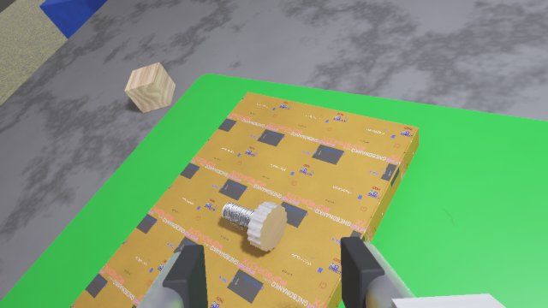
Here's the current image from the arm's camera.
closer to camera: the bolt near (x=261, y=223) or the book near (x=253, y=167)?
The bolt is closest.
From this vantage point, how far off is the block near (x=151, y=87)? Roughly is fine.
I'd estimate 38 cm.
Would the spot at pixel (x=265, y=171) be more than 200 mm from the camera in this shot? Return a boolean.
True
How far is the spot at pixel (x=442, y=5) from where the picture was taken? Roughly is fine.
35 cm or so.
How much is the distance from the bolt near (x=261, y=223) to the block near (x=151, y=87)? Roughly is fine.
My estimate is 24 cm.
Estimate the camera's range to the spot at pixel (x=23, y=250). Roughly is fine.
About 33 cm from the camera.
